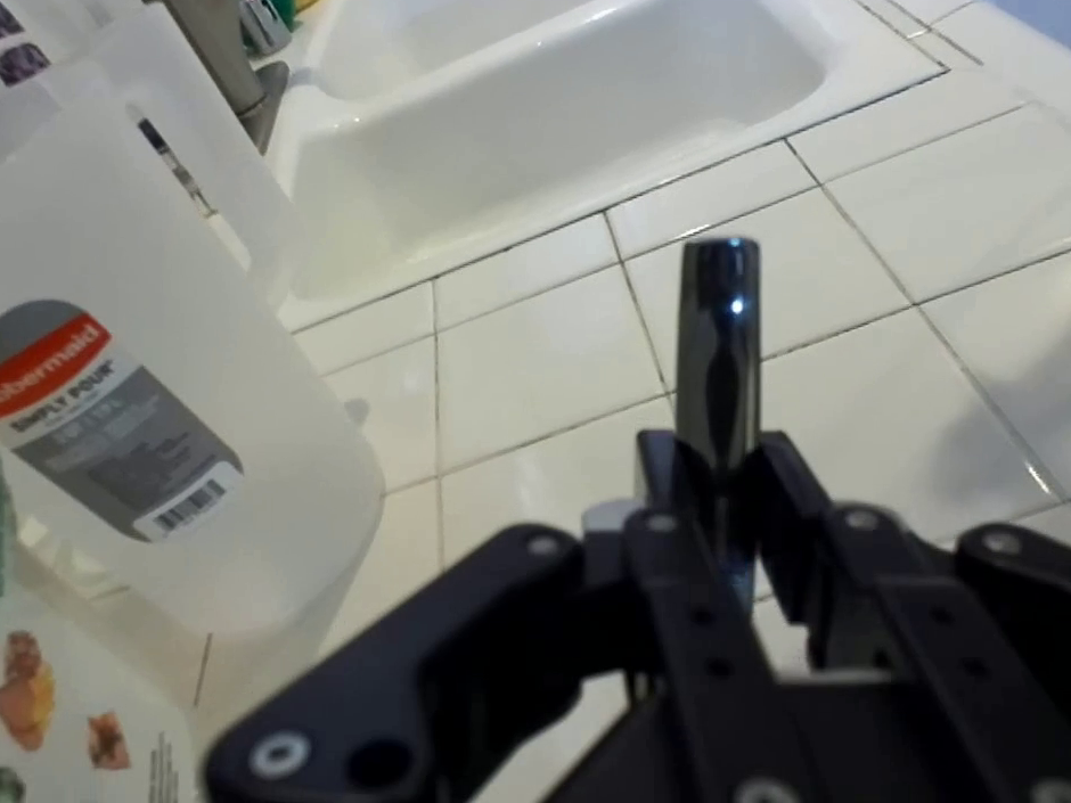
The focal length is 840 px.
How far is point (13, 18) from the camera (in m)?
0.502
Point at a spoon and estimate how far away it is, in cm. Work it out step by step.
Position in the image: (718, 359)
Edge pixels: (675, 424), (759, 425)
Apparent span = √((759 − 675)² + (425 − 424)²) = 84 px
Physical span ≈ 1.6 cm
Depth = focal length × physical span / apparent span = 840 × 1.6 / 84 = 16.0 cm
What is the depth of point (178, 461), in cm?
28.8
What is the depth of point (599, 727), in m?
0.276
